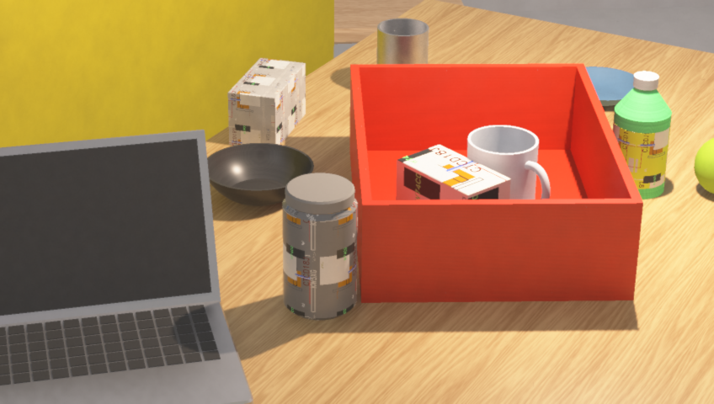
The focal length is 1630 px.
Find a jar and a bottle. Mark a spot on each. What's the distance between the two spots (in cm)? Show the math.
Jar: at (319, 246), depth ≈ 170.4 cm
Bottle: at (644, 134), depth ≈ 197.9 cm
Gap across the image ≈ 40.8 cm
Depth gap = 197.9 - 170.4 = 27.5 cm
Total distance = √(gap across the image² + depth gap²) = √(40.8² + 27.5²) = 49.2 cm
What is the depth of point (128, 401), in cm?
158.6
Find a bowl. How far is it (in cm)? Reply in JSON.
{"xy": [257, 172], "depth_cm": 205.5}
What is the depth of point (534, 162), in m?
1.926
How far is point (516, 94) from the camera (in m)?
2.104
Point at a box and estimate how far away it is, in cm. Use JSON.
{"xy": [267, 102], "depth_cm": 210.6}
